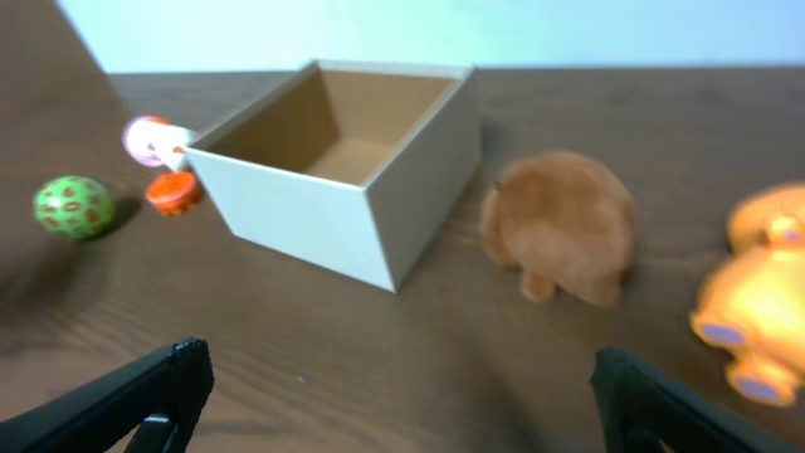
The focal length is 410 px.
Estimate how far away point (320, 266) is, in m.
0.346
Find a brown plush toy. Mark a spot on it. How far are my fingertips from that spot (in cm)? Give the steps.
Where the fingertips would meet: at (397, 374), depth ~ 9.5 cm
Brown plush toy: at (557, 224), depth ~ 24.6 cm
Forward = object depth - fingertip depth = 24.6 - 9.5 = 15.1 cm
Right of the fingertips ~ 9.6 cm
Down from the fingertips ~ -3.5 cm
Straight-line distance = sqrt(forward**2 + right**2 + down**2) = sqrt(15.1**2 + 9.6**2 + (-3.5)**2) = 18.2 cm
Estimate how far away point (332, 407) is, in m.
0.256
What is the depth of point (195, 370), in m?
0.091
